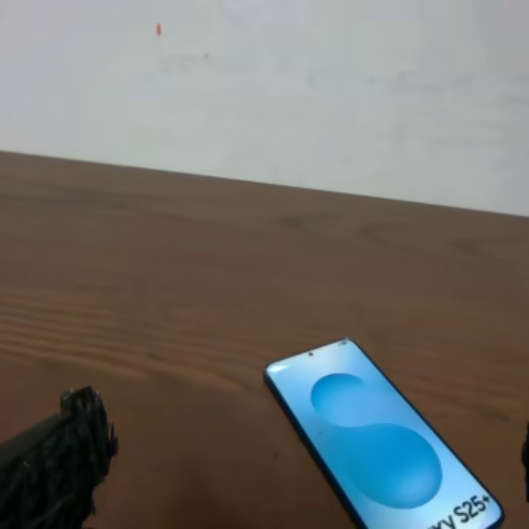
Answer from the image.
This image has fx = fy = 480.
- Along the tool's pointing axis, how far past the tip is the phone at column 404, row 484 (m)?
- 0.113 metres
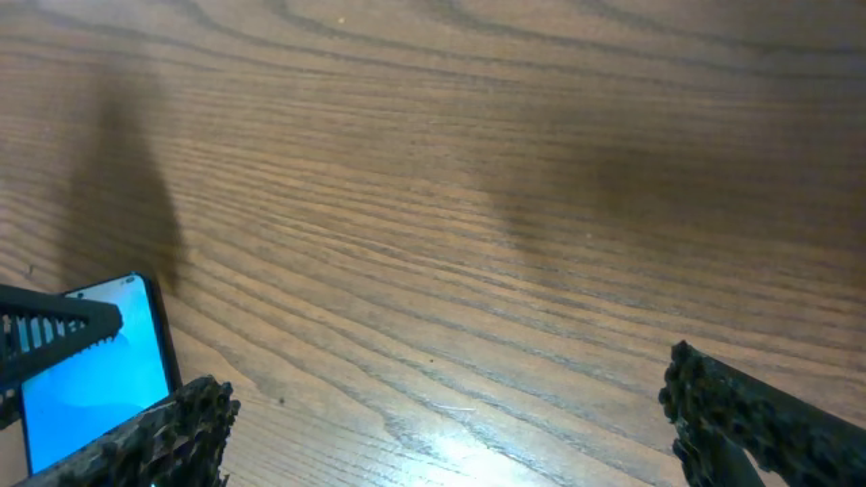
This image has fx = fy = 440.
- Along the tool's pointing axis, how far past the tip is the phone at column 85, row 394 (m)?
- 0.119 metres
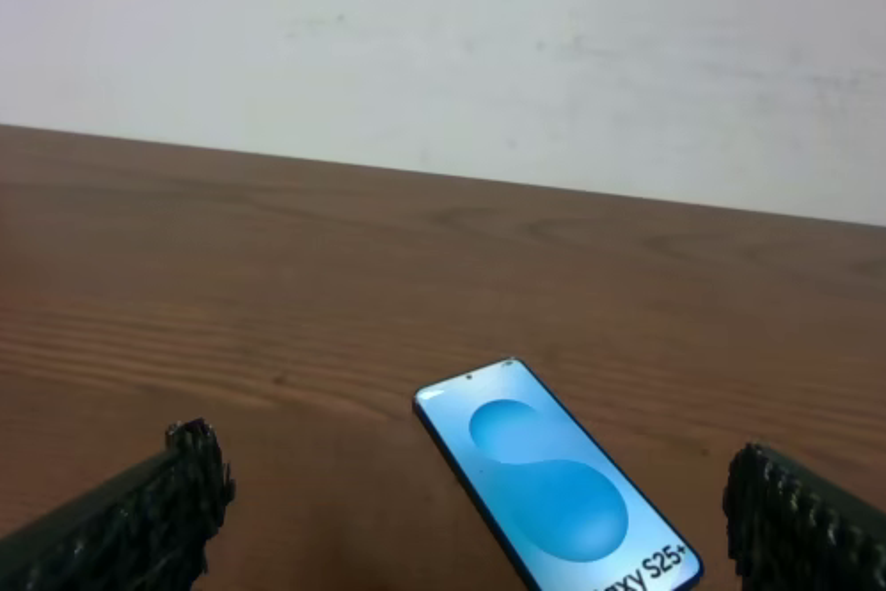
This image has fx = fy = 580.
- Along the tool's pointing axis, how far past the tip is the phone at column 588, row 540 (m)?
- 0.111 metres
